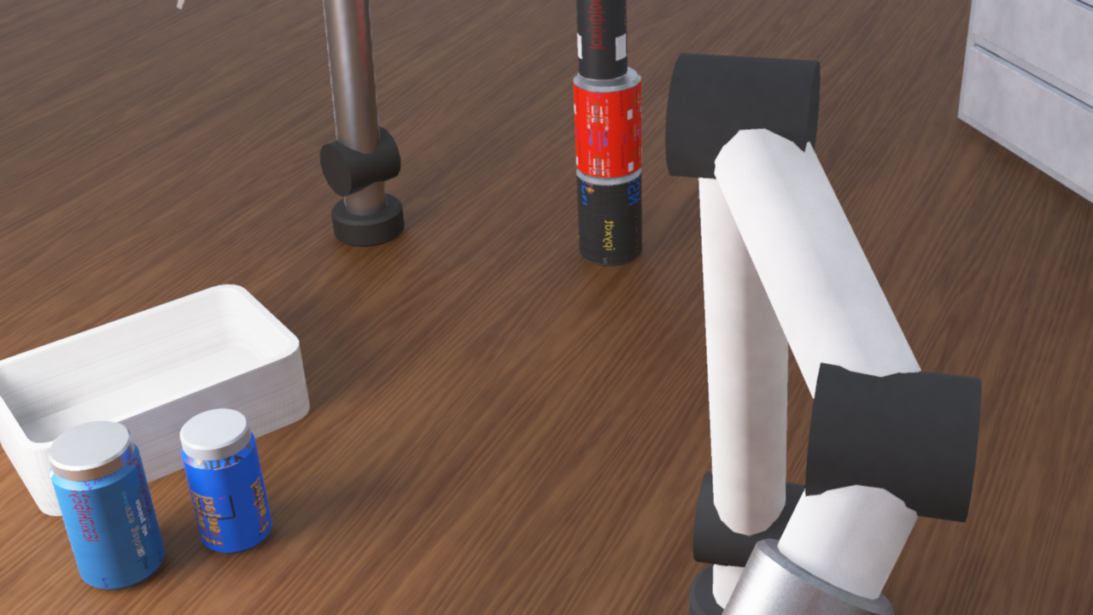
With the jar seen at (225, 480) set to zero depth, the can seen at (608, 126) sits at 0.3m.
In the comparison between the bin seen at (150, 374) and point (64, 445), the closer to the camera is point (64, 445).
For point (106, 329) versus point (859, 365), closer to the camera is point (859, 365).
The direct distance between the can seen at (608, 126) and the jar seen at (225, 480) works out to 0.6m.
